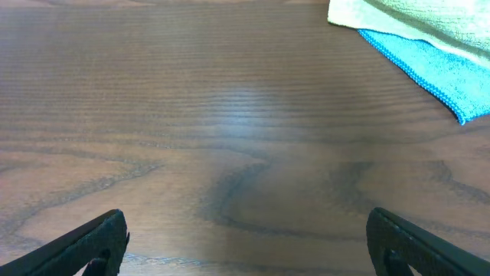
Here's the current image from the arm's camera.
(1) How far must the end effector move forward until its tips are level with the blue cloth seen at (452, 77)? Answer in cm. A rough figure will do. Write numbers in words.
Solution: fourteen centimetres
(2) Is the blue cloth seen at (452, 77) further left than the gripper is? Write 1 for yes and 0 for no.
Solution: 0
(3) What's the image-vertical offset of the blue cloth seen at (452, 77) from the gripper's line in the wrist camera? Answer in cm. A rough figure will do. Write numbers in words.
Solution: up: three centimetres
